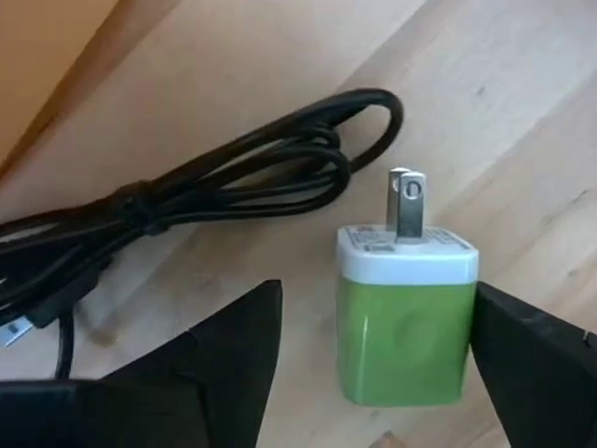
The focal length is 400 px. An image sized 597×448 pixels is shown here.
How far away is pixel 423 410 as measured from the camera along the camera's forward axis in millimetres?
133

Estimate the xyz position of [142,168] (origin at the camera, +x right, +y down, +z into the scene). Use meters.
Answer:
(-0.043, -0.016, 0.118)

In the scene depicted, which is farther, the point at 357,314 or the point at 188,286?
the point at 188,286

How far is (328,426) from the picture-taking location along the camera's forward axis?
0.443 ft

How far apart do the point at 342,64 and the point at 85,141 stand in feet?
0.24

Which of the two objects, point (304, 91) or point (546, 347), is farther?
point (304, 91)

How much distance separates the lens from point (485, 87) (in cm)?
11.0

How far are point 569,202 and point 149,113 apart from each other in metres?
0.13

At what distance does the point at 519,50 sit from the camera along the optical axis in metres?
0.11

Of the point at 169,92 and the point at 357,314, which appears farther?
the point at 169,92

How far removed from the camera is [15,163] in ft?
0.39

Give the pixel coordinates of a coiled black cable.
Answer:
(149, 213)

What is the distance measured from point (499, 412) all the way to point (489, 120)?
0.08 meters

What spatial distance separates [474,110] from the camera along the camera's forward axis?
111mm

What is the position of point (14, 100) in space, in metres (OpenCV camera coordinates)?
(-0.074, -0.032, 0.113)

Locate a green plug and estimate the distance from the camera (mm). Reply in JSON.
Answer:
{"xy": [406, 326], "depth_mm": 92}

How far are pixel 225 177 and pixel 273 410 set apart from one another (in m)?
0.08

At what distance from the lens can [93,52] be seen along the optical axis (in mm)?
111

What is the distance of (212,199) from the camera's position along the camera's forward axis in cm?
10.8
